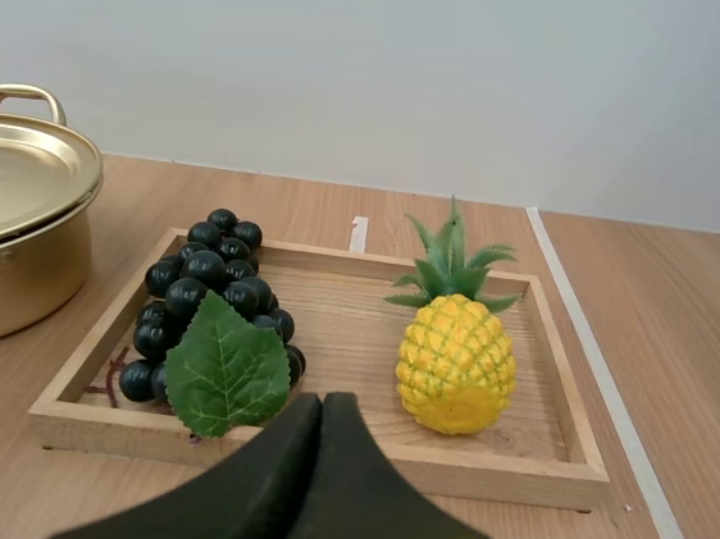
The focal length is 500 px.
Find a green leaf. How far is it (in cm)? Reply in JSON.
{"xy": [227, 369], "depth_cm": 21.8}
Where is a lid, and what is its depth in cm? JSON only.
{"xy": [33, 168], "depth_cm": 29.2}
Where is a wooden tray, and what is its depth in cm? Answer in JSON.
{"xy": [537, 458], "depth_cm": 24.8}
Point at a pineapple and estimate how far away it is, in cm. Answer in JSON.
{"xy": [458, 364], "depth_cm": 21.9}
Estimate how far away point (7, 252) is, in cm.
24.5
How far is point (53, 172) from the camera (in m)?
0.294
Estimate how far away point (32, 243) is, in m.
0.255
